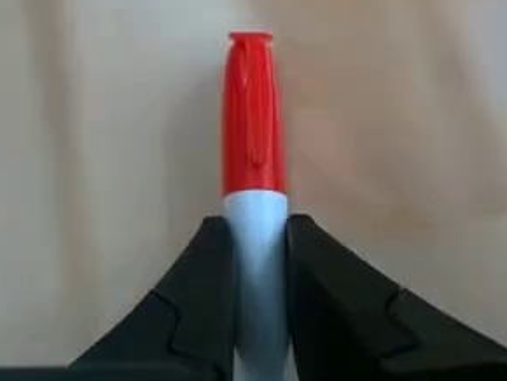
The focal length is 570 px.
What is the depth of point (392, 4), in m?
0.120
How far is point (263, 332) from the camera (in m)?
0.091
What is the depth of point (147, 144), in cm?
12.1
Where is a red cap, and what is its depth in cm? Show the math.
Position in the image: (250, 119)
Edges: (222, 113), (278, 111)
Apparent size = √((278 − 222)² + (113 − 111)²) = 56 px
Physical size ≈ 1.0 cm
Depth = focal length × physical size / apparent size = 570 × 1.0 / 56 = 10.2 cm
